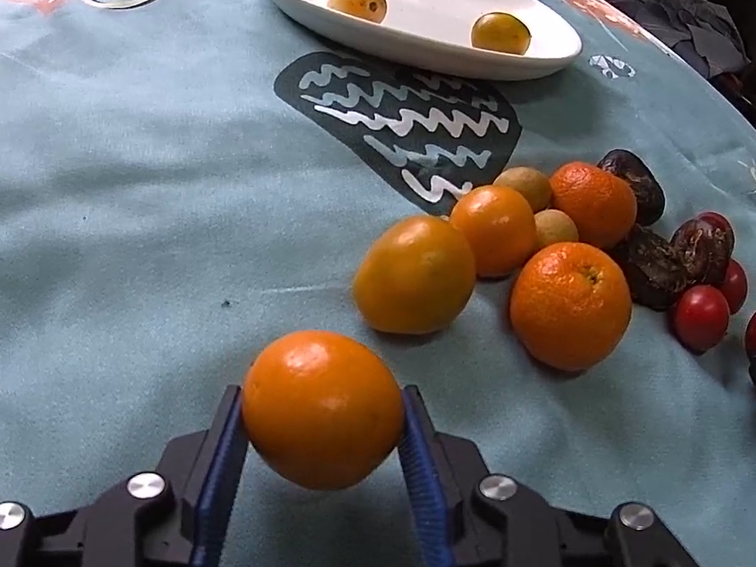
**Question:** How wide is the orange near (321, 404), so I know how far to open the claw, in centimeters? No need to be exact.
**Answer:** Around 4 cm

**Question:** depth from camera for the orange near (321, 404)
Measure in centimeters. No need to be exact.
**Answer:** Around 10 cm

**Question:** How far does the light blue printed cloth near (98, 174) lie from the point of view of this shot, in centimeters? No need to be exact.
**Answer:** Around 18 cm

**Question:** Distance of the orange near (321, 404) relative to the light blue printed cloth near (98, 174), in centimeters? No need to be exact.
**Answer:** Around 14 cm

